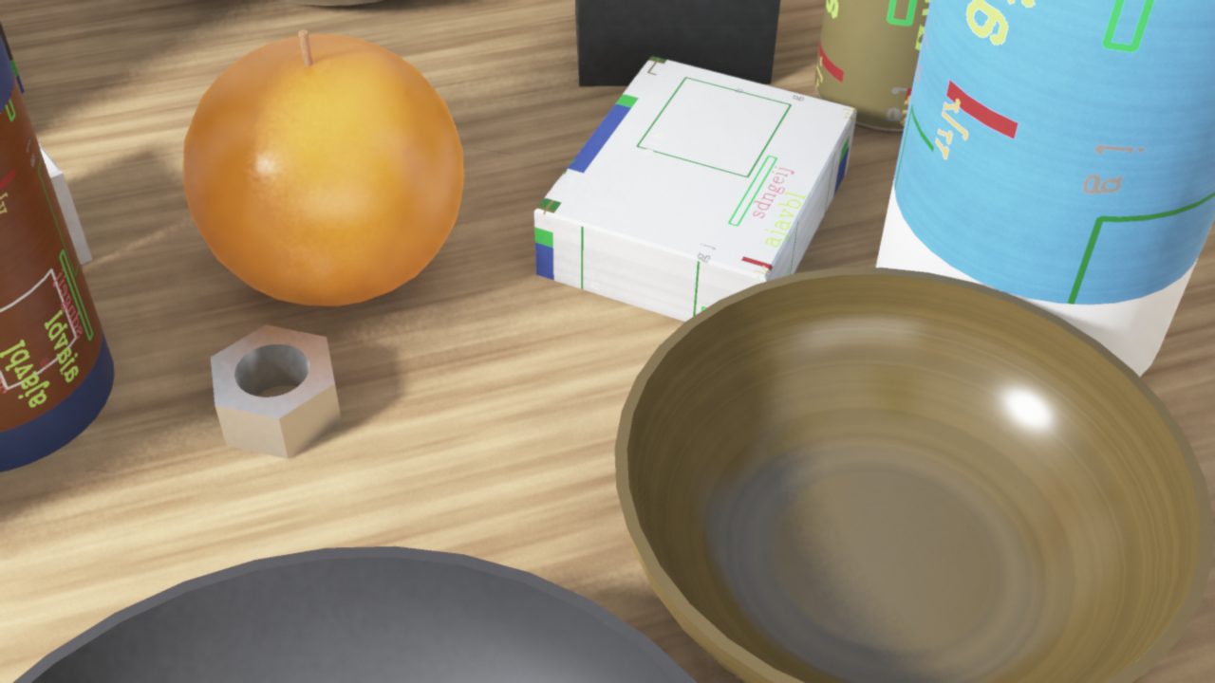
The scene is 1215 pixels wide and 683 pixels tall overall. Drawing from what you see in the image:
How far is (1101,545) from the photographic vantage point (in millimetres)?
344

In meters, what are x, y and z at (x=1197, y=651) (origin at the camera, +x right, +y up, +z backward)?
(0.145, -0.076, -0.340)

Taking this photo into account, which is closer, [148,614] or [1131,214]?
[148,614]

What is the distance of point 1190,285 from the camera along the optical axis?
0.434 m

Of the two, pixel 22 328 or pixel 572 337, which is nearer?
pixel 22 328

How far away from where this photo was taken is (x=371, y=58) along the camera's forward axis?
0.390 m

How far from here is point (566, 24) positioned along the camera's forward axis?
536 mm

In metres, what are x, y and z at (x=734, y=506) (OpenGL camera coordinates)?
(0.033, -0.043, -0.362)

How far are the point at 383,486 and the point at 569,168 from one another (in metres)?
0.119

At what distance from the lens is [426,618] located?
1.014 ft

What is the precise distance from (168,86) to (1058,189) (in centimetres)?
32.0

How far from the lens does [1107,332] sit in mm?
378

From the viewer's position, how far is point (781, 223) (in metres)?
0.411

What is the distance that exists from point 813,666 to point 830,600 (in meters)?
0.020

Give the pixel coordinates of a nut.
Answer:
(269, 370)

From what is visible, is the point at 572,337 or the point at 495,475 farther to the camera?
the point at 572,337

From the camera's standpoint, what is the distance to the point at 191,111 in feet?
1.614

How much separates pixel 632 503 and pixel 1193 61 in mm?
163
